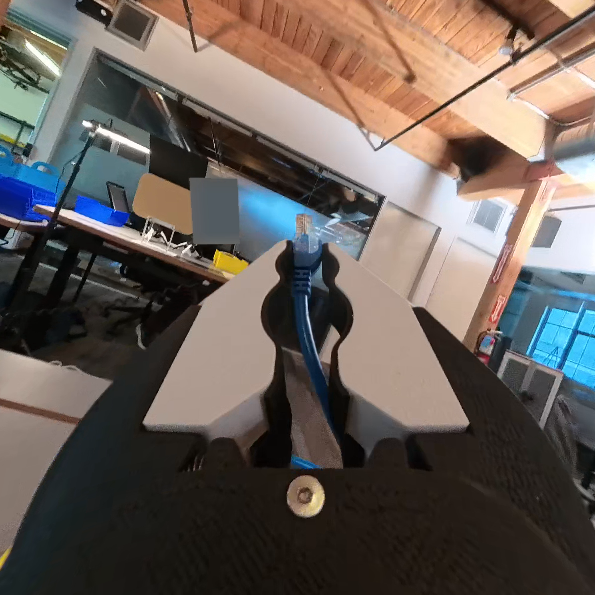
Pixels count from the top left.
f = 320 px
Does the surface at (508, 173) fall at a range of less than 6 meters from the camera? Yes.
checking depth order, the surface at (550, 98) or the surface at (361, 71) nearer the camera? The surface at (550, 98).
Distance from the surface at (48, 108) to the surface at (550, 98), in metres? 4.97 meters.
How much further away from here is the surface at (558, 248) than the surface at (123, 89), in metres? 0.63 meters.
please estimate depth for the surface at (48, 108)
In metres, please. 3.32 meters.
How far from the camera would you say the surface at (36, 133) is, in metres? 3.34 meters.
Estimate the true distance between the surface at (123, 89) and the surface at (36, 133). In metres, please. 1.02 meters.
